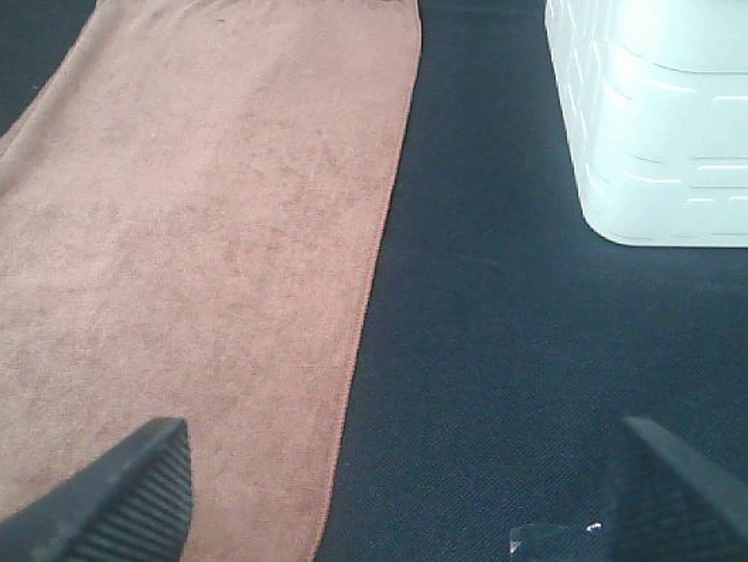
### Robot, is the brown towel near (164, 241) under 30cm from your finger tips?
no

